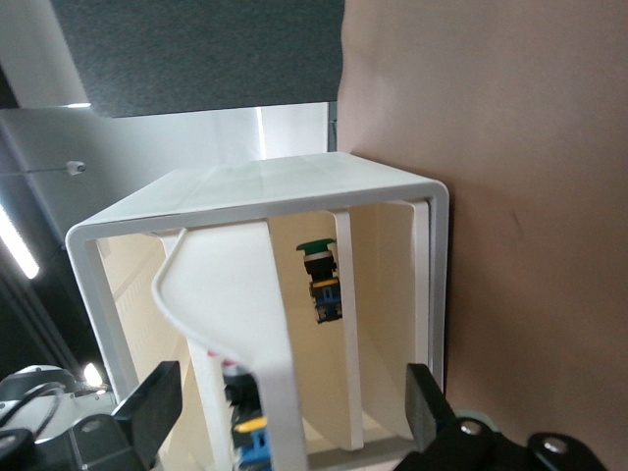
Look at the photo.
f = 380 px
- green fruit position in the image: no green fruit visible
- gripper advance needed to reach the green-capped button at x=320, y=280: 19.8 cm
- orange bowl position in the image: can't see any orange bowl
